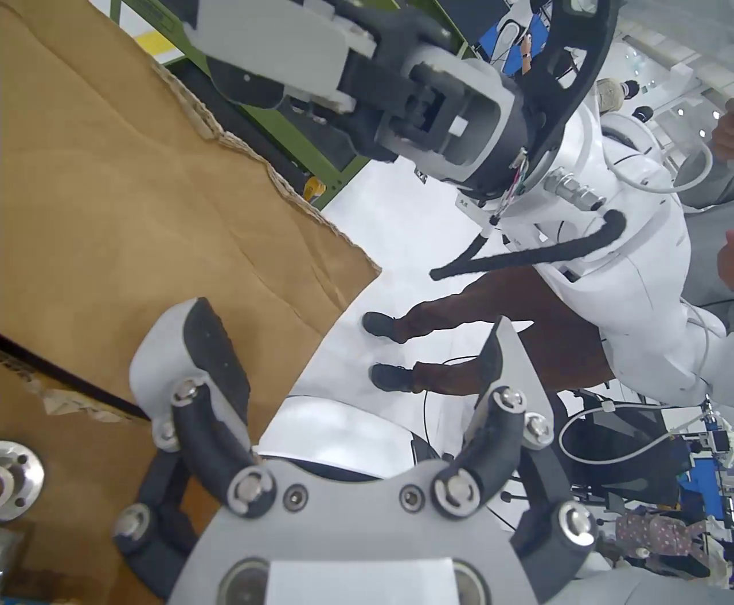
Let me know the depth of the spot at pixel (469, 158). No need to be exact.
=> 12 cm.
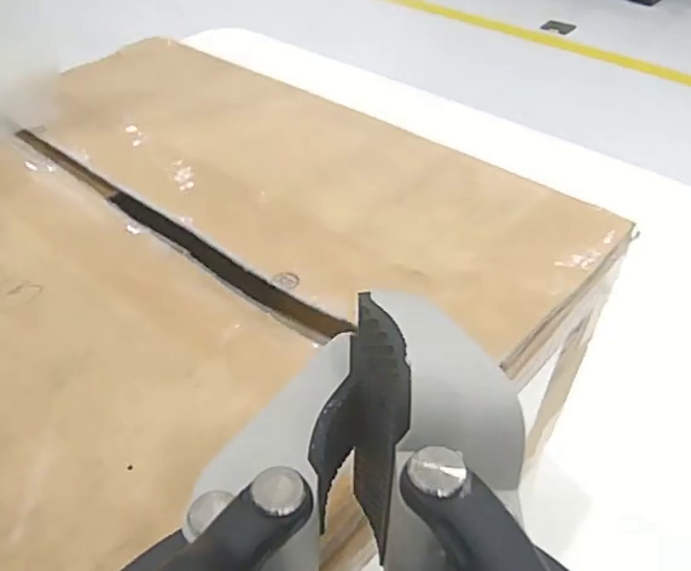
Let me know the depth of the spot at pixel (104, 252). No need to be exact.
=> 22 cm.
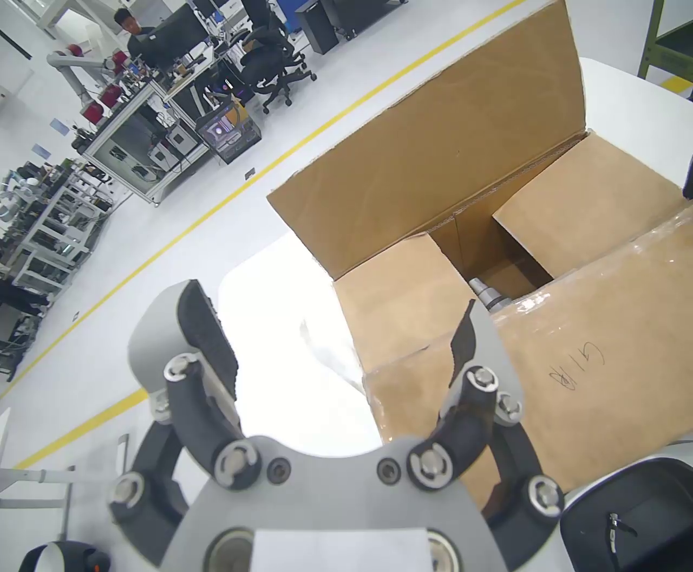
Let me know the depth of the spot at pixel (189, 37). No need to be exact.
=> 260 cm.
